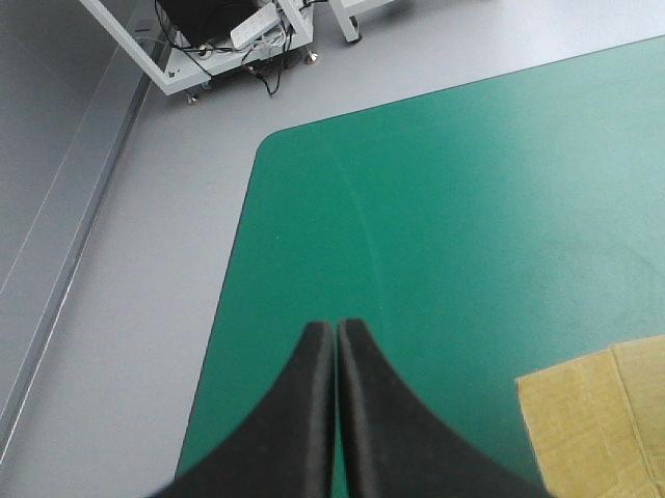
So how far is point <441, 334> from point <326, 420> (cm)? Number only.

37.2

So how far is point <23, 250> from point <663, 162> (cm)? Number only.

200.4

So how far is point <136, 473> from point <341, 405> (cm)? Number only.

157.8

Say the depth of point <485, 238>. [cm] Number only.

47.1

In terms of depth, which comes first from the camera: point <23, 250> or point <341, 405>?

point <341, 405>

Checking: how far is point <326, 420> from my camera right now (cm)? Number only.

8.5

